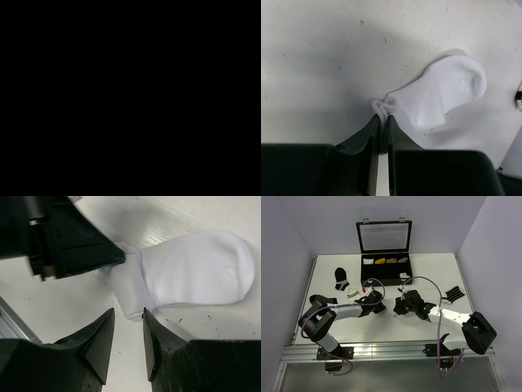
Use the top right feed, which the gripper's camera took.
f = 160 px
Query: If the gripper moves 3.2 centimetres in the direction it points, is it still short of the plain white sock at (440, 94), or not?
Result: yes
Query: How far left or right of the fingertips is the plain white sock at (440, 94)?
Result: right: 7.3 centimetres
